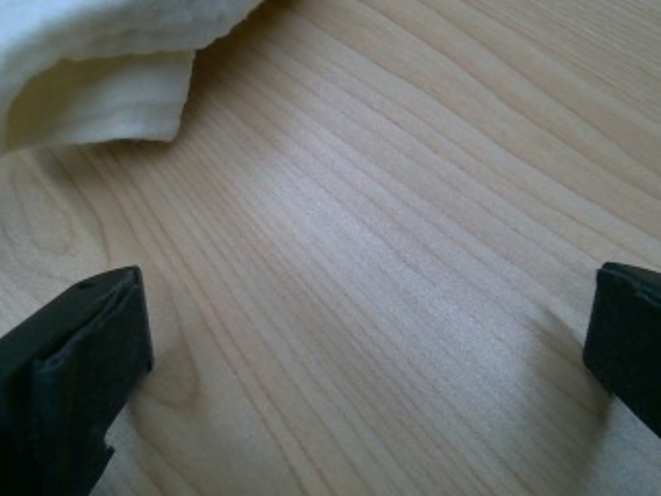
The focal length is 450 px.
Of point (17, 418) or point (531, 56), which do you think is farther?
point (531, 56)

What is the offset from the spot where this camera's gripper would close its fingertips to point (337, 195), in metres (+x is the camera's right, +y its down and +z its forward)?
(-0.006, -0.020, 0.002)

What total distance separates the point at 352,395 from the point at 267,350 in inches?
0.80

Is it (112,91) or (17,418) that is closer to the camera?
(17,418)

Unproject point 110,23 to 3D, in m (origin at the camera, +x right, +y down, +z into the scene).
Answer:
(-0.045, -0.046, 0.091)

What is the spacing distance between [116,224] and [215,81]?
0.052 m

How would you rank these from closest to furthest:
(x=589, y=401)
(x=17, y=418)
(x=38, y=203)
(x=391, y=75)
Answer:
(x=17, y=418) → (x=589, y=401) → (x=38, y=203) → (x=391, y=75)

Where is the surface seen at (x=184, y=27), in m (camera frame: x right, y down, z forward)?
(-0.034, -0.051, 0.103)

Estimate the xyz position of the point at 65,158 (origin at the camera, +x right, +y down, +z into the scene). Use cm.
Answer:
(-7.2, -2.4, 12.0)

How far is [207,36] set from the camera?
0.356ft

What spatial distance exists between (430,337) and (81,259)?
83 mm

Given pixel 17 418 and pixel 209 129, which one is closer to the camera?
pixel 17 418

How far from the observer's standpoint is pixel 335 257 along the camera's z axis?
10.7 centimetres

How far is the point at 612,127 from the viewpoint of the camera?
12.6 centimetres

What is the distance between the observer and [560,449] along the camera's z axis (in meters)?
0.089

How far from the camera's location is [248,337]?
0.098 meters

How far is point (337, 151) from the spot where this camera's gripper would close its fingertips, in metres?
0.034

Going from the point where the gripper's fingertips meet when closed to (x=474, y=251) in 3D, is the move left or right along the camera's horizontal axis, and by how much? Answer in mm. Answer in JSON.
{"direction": "right", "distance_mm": 27}

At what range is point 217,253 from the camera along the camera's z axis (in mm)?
107

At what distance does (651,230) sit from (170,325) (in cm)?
11.7

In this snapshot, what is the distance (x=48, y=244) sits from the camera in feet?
0.353

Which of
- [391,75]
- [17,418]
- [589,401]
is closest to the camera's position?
[17,418]

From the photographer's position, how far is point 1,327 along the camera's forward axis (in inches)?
3.88

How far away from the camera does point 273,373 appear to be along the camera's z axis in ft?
0.312

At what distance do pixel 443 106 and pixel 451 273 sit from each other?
5.2 cm

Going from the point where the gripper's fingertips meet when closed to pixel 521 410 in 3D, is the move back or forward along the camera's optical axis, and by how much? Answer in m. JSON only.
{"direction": "back", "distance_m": 0.020}

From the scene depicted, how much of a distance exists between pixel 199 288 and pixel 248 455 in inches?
1.49
